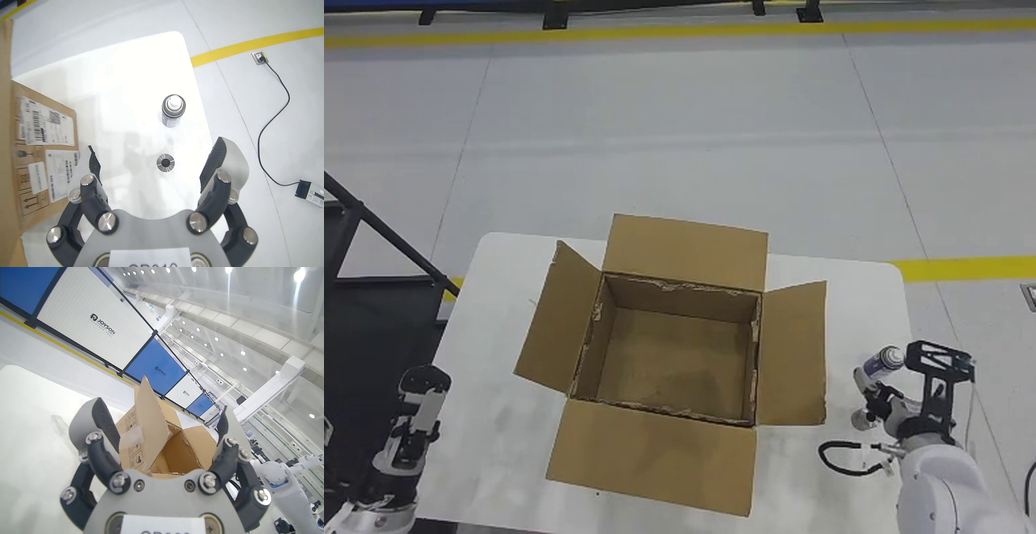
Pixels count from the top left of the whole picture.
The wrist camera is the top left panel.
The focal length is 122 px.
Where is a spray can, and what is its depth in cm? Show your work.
Pixel: (173, 111)
Edges: (161, 111), (184, 111)
Apparent span = 184 - 161 = 23 px
Physical span ≈ 4.2 cm
Depth = focal length · physical span / apparent span = 122 · 4.2 / 23 = 22.3 cm
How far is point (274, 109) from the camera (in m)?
0.852
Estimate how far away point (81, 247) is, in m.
0.063
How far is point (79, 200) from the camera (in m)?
0.078
